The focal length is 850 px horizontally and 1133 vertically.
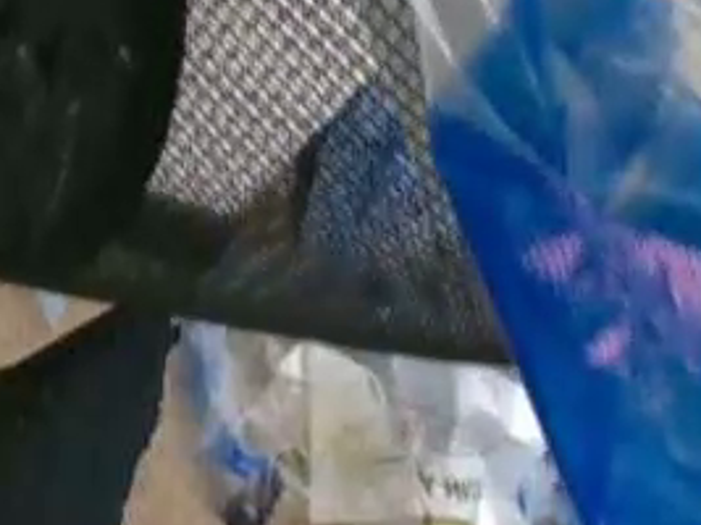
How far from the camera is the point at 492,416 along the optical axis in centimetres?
74.2

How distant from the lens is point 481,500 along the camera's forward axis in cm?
77.4

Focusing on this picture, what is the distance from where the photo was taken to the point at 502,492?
80.6 cm

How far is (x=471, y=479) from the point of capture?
74.7cm

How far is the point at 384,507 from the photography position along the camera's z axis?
2.359 feet

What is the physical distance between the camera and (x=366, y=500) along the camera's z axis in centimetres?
72.2

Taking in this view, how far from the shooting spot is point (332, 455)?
731 mm

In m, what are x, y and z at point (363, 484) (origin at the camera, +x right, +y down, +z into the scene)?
(0.013, 0.143, 0.725)

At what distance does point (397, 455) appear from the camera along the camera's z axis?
0.73m

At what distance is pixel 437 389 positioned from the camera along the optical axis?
72.0 centimetres
